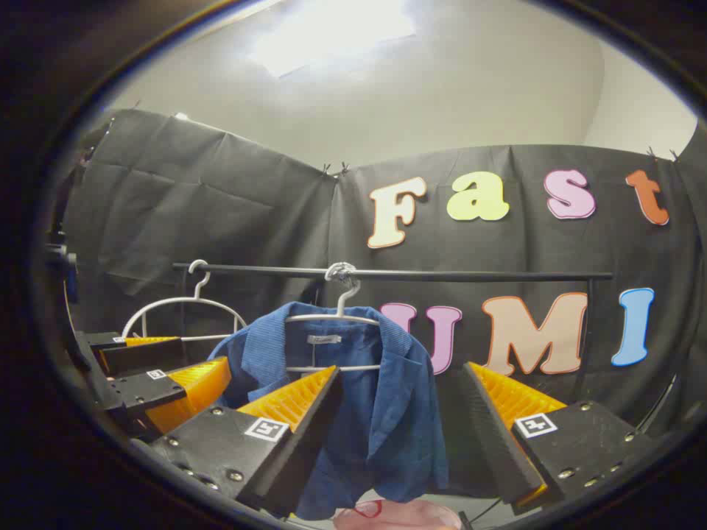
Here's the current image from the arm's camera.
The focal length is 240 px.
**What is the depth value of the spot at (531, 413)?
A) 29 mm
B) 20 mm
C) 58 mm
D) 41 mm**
C

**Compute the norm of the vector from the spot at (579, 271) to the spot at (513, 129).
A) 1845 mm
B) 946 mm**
B

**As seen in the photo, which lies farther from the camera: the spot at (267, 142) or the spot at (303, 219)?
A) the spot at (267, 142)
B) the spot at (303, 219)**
A

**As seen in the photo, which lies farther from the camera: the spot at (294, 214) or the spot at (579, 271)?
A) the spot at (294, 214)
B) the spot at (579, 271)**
A

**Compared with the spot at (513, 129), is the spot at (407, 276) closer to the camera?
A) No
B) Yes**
B

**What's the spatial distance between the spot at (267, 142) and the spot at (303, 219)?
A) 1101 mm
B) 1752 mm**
A

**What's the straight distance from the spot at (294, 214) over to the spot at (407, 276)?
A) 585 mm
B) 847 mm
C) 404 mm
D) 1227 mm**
B

